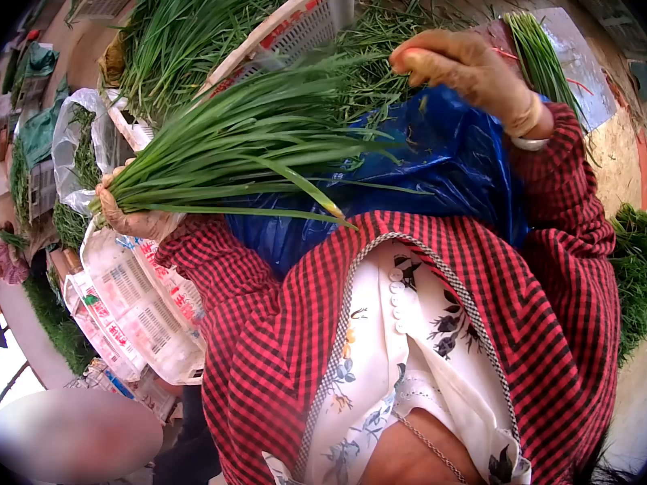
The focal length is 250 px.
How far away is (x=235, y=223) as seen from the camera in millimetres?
372

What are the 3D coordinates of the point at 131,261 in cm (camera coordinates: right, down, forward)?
(-88.4, 8.4, 88.6)

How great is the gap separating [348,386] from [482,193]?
0.312 metres

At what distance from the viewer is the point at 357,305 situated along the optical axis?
20.2 centimetres

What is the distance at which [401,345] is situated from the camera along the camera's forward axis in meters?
0.169

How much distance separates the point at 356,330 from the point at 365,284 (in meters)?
0.041

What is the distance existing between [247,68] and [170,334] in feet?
3.573

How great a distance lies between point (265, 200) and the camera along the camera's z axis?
0.373 m

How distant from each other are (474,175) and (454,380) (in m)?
0.297

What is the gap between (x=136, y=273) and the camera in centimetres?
89.8

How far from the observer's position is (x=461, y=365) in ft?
0.471

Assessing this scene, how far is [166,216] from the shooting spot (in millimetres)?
275

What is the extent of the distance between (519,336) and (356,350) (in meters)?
0.128

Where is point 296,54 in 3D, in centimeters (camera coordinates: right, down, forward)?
(-7.6, -49.8, 51.5)

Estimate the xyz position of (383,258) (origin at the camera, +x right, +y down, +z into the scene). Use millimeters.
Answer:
(54, 14, 220)

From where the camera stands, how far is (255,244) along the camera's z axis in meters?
0.389

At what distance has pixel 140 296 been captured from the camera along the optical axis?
2.855 ft
